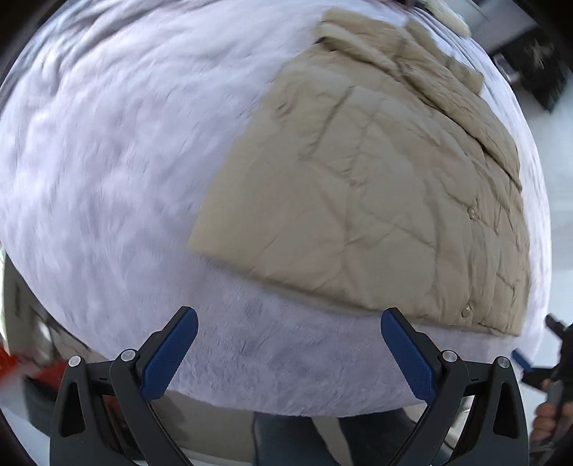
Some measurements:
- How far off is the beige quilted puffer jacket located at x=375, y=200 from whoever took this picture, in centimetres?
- 18 cm
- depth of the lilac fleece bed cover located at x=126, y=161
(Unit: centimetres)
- 17 cm
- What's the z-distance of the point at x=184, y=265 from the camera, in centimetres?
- 16 cm
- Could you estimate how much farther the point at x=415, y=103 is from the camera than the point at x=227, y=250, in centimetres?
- 8 cm
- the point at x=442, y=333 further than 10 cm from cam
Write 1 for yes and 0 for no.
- 1
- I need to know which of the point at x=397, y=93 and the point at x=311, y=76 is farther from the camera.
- The point at x=397, y=93
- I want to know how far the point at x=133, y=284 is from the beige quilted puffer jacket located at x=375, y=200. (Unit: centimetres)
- 22 cm
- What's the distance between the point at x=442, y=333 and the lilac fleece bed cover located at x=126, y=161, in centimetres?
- 39 cm
